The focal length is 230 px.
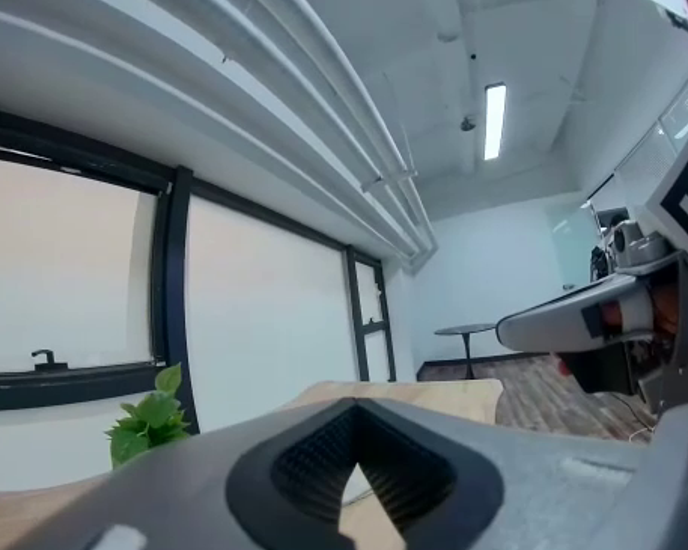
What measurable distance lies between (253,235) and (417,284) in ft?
9.635

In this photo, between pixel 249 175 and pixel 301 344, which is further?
pixel 301 344

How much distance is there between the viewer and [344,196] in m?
1.756

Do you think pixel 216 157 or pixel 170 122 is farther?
pixel 216 157

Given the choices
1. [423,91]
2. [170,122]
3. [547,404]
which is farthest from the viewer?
[423,91]

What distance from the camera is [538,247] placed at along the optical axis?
9.013 feet

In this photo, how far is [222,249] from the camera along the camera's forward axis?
1122 millimetres

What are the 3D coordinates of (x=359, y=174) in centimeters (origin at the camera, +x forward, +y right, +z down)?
(150.2, 10.1, -70.3)

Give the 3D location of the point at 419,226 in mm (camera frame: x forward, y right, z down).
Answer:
(2744, 946, -615)

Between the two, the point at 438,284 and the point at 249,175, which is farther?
the point at 438,284

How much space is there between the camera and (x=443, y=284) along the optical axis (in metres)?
3.434

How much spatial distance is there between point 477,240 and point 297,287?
300.0 centimetres

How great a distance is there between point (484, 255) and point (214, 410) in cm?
371.8

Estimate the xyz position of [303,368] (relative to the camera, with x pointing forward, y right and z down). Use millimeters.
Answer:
(1470, -283, 641)

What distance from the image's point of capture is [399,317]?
295.2cm

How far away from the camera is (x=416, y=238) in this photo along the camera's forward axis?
3036 millimetres

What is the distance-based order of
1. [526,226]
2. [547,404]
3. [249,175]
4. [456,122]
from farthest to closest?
[526,226] > [456,122] > [547,404] > [249,175]

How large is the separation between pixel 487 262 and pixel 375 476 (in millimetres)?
3756

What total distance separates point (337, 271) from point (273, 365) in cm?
113.2

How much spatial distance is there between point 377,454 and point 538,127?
4071 mm

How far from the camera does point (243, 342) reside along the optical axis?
111.5 cm

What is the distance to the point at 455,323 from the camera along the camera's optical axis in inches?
127.84

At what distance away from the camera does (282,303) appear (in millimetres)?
1443
